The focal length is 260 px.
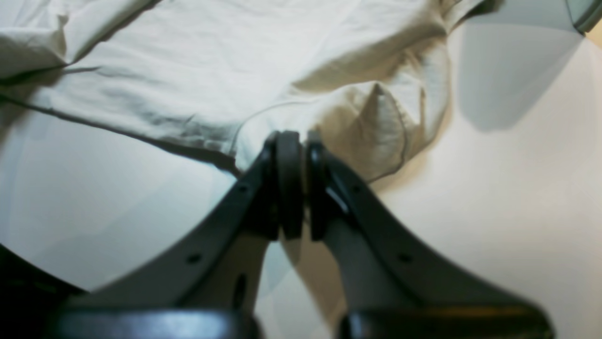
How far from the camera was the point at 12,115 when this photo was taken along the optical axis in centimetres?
24.1

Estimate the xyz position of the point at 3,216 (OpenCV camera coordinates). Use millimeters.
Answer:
(-249, 39, 209)

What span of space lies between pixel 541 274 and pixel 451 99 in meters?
0.183

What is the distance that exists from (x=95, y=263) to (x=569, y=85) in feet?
1.699

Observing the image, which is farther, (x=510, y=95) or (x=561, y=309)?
(x=510, y=95)

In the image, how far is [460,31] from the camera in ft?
1.032

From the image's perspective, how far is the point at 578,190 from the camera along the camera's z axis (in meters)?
0.252

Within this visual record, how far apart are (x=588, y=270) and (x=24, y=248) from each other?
0.482m

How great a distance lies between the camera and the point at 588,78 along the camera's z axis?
0.997 feet

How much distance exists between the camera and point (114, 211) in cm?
21.8

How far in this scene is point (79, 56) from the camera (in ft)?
0.875

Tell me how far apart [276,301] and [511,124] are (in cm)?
29.6

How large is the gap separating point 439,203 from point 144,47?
34.0 centimetres

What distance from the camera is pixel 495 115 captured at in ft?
0.904

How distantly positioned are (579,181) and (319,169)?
316 millimetres

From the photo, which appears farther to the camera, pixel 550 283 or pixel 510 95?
pixel 510 95

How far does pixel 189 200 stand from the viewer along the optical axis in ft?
0.737

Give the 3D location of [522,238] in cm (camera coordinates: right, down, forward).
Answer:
(20.1, 6.2, 23.2)

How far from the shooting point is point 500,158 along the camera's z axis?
10.15 inches

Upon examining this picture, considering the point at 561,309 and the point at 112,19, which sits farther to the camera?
the point at 112,19

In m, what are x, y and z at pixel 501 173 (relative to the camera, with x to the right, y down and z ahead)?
(0.196, 0.004, 0.252)
